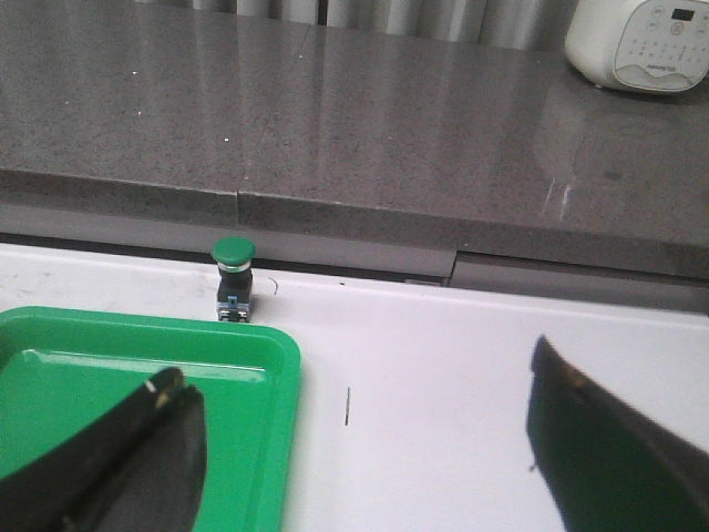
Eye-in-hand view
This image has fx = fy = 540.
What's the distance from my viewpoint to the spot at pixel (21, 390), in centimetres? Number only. 42.8
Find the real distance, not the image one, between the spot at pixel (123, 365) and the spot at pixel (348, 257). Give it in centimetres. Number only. 24.0
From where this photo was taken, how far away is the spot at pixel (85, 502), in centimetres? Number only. 7.2
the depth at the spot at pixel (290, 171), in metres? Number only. 0.568
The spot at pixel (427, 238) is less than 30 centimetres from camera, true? No.
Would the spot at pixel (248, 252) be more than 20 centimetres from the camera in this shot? Yes.
